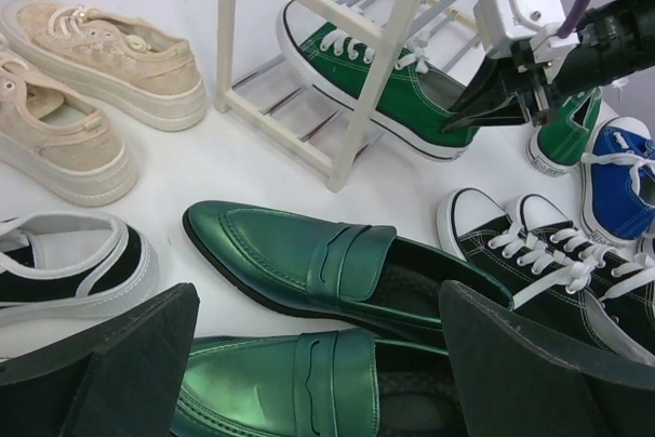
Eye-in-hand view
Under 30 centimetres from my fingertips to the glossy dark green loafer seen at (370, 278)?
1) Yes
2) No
1) Yes
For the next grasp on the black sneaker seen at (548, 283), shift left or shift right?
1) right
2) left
1) right
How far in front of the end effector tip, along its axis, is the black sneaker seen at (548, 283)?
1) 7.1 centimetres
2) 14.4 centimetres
2) 14.4 centimetres
